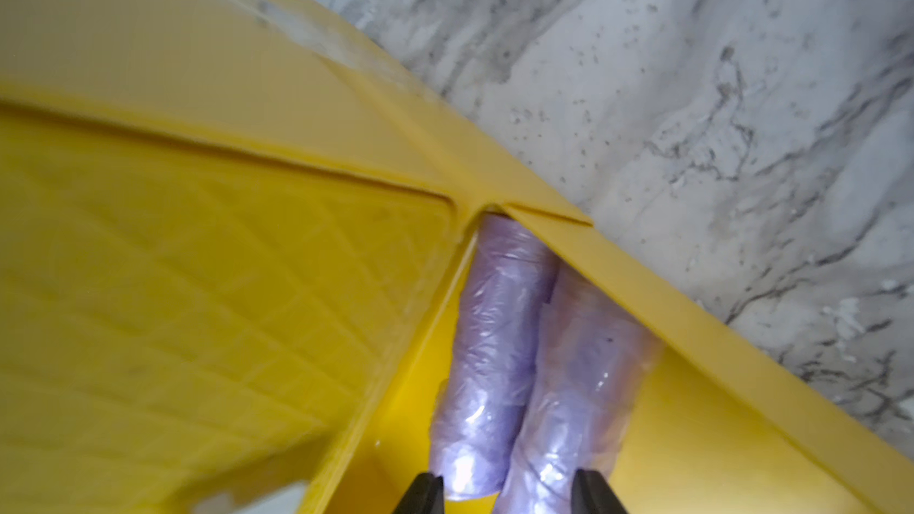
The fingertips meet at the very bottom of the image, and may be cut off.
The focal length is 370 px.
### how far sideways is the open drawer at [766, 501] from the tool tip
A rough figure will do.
8 cm right, approximately.

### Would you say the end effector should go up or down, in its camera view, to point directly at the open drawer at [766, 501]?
It's down.

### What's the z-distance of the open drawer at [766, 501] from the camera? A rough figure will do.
The camera is 11 cm from the open drawer at [766, 501].

